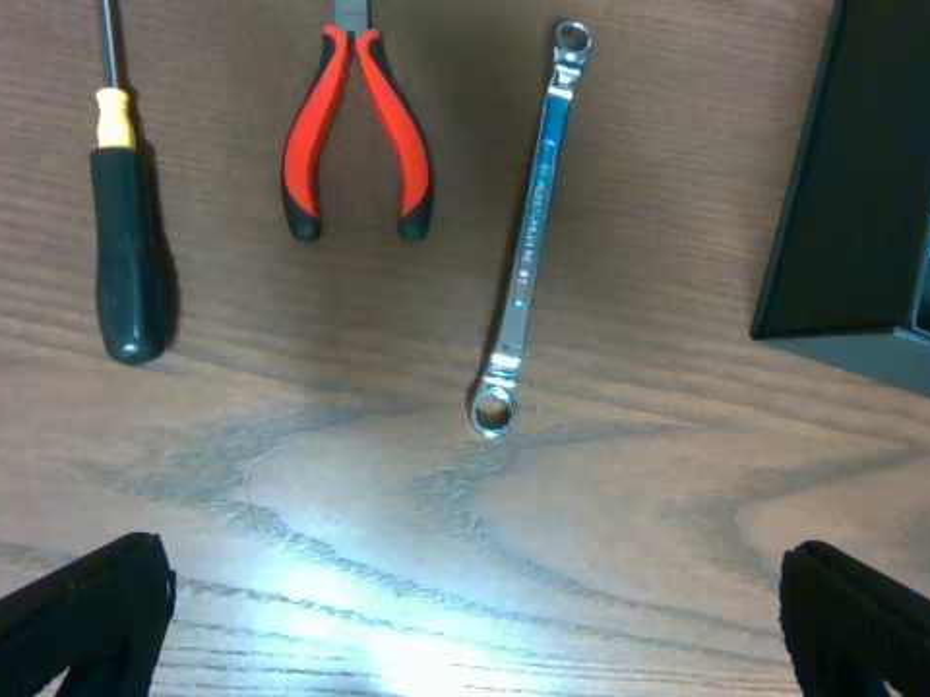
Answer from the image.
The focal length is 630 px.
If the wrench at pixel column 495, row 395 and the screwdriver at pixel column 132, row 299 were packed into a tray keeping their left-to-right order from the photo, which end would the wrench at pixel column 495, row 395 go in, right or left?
Right
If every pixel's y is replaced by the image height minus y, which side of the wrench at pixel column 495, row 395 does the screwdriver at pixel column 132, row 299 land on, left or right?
Left
